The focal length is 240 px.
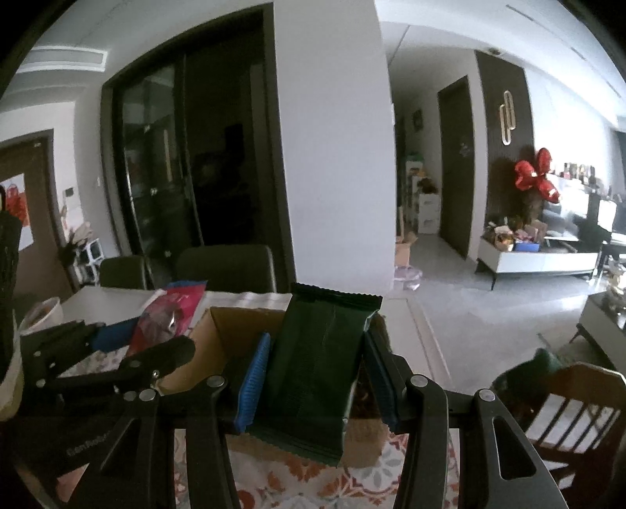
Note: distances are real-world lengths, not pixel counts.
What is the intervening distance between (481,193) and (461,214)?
56.6 centimetres

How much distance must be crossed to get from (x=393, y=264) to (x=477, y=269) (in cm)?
134.4

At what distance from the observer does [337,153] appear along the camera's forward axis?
1146 mm

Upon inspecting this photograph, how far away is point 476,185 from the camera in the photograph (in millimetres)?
1947

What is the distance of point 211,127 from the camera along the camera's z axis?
4.163 feet

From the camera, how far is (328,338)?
0.377ft

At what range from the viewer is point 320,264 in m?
1.424

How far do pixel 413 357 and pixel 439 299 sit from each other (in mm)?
1638

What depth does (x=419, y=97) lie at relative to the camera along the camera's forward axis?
9.404ft

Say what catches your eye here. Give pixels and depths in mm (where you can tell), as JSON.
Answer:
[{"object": "box", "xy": [219, 333], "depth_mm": 323}, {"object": "dark green snack packet", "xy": [317, 364], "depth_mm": 106}, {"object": "red packet", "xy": [168, 317], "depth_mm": 139}, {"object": "wooden chair", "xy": [567, 415]}]

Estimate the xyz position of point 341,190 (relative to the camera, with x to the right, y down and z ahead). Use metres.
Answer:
(0.132, -0.422, 1.229)

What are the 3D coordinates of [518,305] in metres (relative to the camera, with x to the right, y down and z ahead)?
(1.719, 0.310, 1.506)

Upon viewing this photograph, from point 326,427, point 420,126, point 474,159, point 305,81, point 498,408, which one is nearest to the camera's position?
point 498,408

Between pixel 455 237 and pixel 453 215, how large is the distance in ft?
0.908

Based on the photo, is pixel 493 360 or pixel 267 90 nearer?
pixel 267 90

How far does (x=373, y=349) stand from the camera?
0.323 ft

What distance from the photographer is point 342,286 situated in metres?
1.477

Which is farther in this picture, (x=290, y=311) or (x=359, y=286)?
(x=359, y=286)
